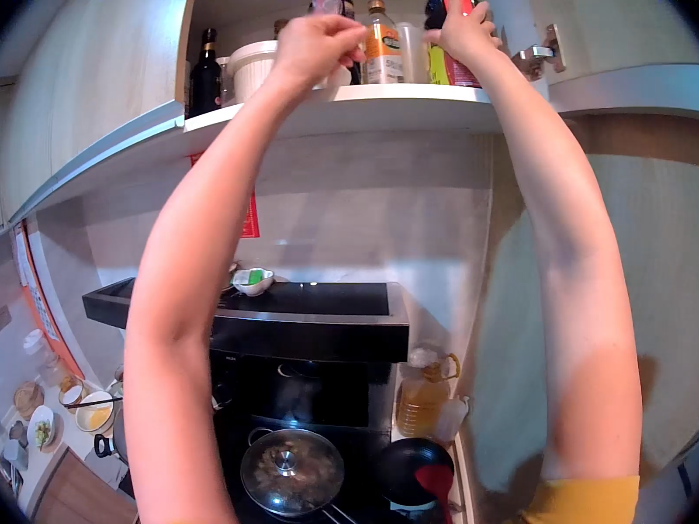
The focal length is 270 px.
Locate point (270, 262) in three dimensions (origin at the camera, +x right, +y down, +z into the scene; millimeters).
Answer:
(-192, 2, 637)

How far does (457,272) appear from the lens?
1.956ft

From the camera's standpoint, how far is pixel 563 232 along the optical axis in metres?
0.13

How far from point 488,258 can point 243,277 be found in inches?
21.83

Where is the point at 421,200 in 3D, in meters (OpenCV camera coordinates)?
(0.151, -0.131, 0.545)

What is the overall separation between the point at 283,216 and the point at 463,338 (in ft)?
1.82

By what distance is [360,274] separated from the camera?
625 millimetres

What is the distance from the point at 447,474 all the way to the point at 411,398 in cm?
24.7

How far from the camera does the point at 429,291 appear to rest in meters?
0.62

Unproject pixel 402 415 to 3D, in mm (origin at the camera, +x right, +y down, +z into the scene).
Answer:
(153, 443, 670)

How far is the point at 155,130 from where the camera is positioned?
225mm

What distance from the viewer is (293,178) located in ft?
1.82

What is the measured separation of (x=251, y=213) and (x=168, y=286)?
0.48m

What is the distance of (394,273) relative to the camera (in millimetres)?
616

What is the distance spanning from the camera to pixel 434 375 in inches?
22.81

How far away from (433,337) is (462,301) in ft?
0.40

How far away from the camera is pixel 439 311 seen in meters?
0.63
